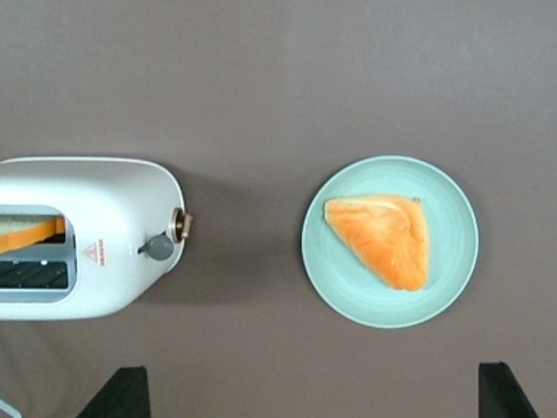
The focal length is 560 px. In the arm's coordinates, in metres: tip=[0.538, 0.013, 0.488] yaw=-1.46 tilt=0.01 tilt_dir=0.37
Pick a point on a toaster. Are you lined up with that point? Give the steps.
Toaster: pixel (124, 221)
Where the gripper would land: (349, 167)
Error right in the picture ≈ -0.197 m
Error up in the picture ≈ -0.027 m
Picture right, in the arm's axes = (cos(yaw), sin(yaw)) = (cos(-1.46), sin(-1.46)) = (0.111, -0.994)
Picture up, in the arm's axes = (-sin(yaw), cos(yaw)) = (0.994, 0.111)
Move = error right × picture right + error up × picture up = -0.197 × (0.111, -0.994) + (-0.027) × (0.994, 0.111) = (-0.049, 0.193) m
New position = tip + move = (0.538, 0.013) + (-0.049, 0.193) = (0.489, 0.206) m
Length of the move = √((-0.049)² + 0.193²) = 0.199 m
Lined up (within 0.02 m)? 0.199 ≥ 0.02, so no
